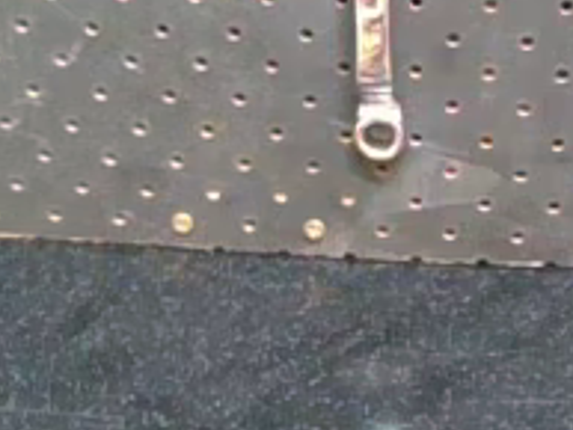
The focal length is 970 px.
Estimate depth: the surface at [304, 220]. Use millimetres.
381 mm

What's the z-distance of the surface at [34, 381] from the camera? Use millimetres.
345 mm

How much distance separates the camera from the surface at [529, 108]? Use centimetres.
33.8 cm

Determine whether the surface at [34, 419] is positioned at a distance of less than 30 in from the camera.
yes

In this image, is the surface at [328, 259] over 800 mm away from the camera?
no

